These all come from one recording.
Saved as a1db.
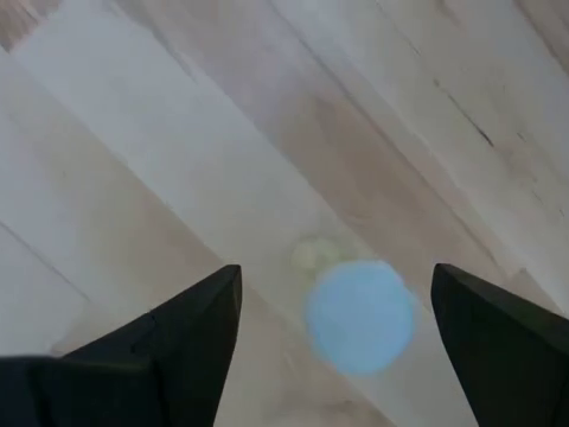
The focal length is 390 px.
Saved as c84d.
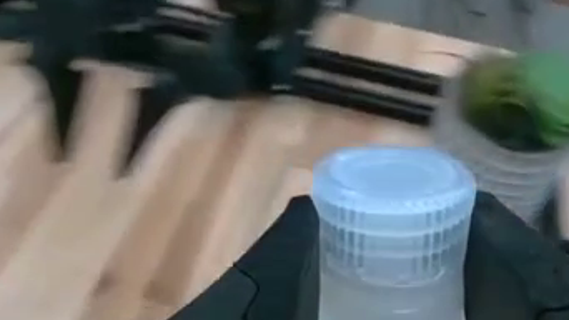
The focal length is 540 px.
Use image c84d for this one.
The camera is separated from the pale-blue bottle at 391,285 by 92 mm.
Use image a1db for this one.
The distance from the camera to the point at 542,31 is 153 mm.
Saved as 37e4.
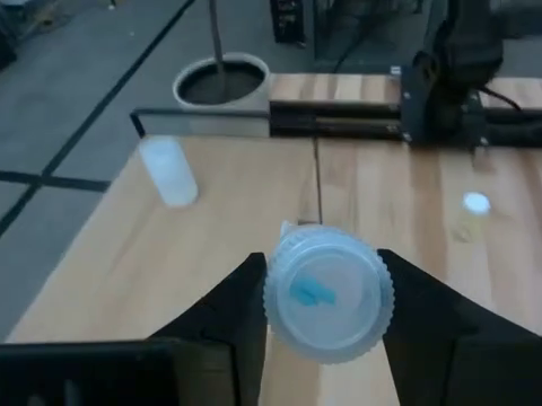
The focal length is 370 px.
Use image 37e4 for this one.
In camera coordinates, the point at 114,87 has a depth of 2397 mm.
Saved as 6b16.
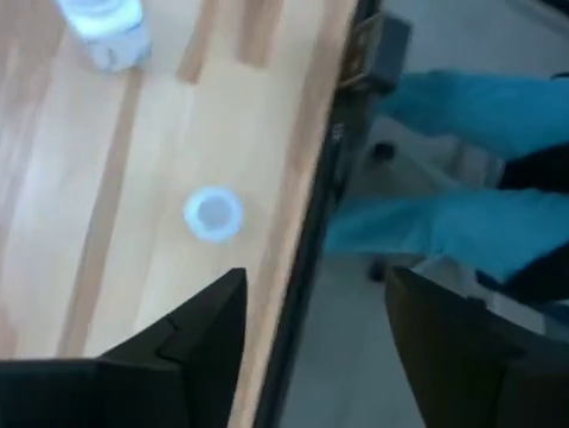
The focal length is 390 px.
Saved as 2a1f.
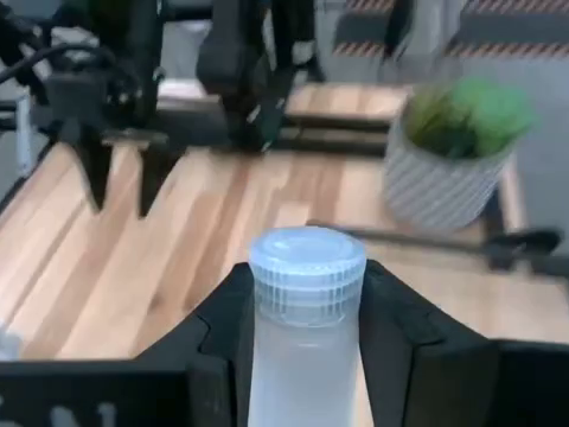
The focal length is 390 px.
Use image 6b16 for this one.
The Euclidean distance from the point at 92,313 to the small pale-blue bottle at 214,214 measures 103 mm.
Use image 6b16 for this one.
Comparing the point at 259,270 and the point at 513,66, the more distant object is the point at 513,66.
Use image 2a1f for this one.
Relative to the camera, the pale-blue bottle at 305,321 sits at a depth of 91 mm.
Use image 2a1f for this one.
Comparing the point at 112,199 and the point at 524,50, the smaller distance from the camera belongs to the point at 112,199.
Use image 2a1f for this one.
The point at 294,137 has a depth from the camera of 649 mm.
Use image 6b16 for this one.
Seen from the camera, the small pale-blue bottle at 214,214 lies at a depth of 270 mm.
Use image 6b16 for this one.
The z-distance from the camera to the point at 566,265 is 565 mm.
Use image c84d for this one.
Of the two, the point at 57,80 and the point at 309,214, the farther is the point at 57,80.
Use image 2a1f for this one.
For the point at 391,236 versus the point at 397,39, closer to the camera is the point at 391,236.
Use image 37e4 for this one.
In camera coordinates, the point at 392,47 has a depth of 2158 mm.
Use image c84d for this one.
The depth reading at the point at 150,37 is 369 mm.
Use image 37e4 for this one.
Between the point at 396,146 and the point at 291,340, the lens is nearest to the point at 291,340.
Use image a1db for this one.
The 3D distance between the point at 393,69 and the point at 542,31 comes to 67 mm.
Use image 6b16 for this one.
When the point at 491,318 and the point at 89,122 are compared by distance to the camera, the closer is the point at 491,318.
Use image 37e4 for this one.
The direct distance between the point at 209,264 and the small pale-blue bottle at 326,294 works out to 222 mm.
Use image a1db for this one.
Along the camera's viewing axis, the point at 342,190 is 151 mm out.
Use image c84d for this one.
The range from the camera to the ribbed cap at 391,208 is 89 mm.
